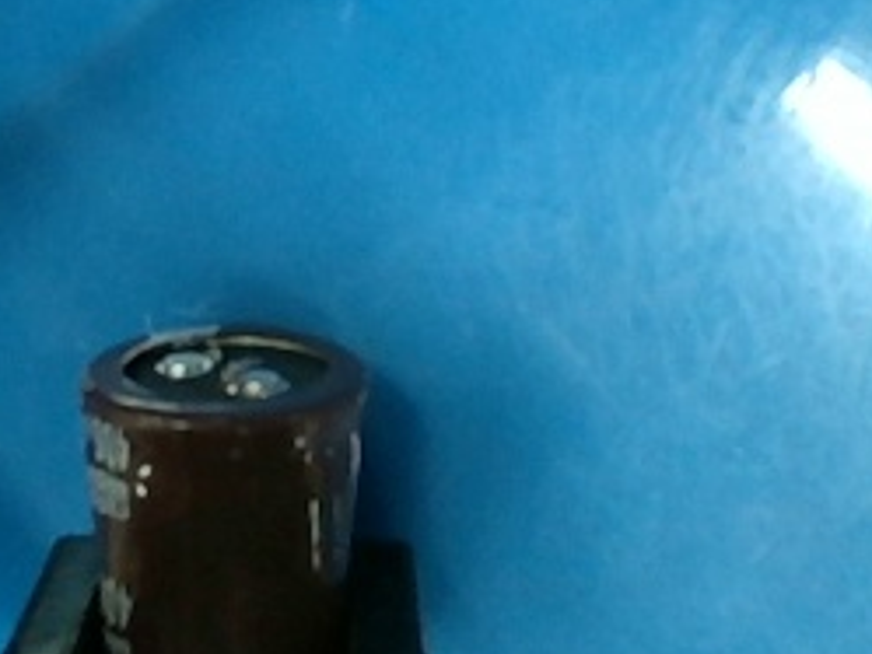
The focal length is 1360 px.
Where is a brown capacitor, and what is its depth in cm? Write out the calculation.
Pixel: (222, 435)
Endpoints: (110, 650), (344, 650)
Apparent size = 344 - 110 = 234 px
Real size ≈ 2.3 cm
Distance from the camera = focal length · real size / apparent size = 1360 · 2.3 / 234 = 13.4 cm
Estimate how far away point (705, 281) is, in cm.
15.0
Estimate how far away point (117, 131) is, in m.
0.152
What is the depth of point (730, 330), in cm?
15.1
